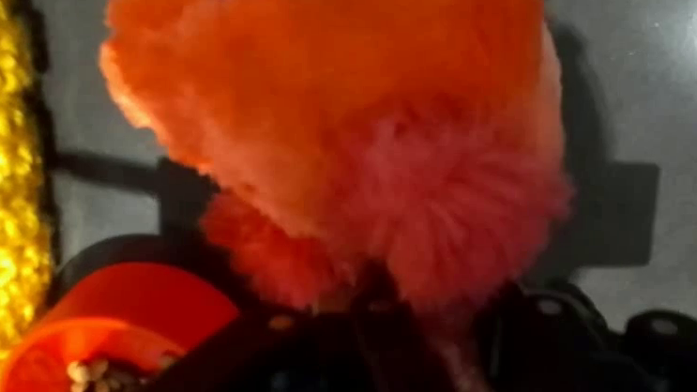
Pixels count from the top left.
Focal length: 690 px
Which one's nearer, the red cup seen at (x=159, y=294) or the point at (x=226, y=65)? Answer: the point at (x=226, y=65)
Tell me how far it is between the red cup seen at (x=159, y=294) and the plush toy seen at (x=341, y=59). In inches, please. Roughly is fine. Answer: 3 inches
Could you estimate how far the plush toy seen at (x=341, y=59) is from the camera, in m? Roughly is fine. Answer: 0.13 meters
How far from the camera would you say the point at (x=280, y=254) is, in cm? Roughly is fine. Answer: 14 centimeters
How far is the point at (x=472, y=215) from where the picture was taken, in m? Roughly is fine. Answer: 0.13 meters
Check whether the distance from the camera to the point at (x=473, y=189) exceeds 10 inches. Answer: nope
